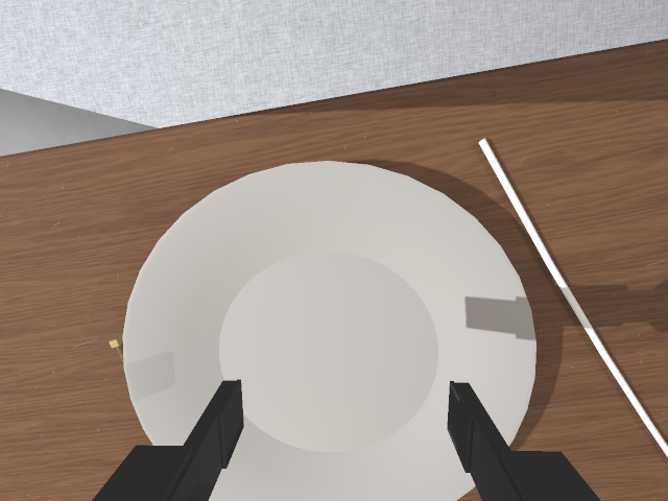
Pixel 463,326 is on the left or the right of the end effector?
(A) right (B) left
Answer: A
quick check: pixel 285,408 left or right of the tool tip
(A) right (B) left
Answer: B
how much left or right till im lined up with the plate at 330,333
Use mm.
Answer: Left: 9 millimetres
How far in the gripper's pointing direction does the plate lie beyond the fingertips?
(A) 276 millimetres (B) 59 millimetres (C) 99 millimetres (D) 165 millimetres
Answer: C
